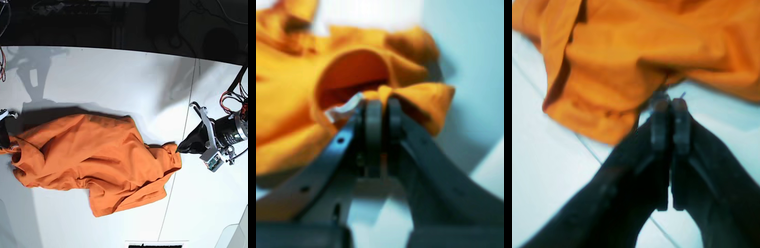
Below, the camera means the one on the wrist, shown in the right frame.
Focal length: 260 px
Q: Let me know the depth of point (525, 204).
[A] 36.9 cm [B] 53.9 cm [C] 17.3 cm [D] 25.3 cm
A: [D]
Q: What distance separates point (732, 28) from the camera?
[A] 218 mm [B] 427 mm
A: [A]
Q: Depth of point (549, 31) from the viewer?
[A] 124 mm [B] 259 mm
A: [B]
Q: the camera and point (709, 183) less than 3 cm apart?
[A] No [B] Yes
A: [A]
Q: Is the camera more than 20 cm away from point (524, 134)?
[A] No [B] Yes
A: [B]
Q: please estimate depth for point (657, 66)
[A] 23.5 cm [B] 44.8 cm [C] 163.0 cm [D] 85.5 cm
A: [A]
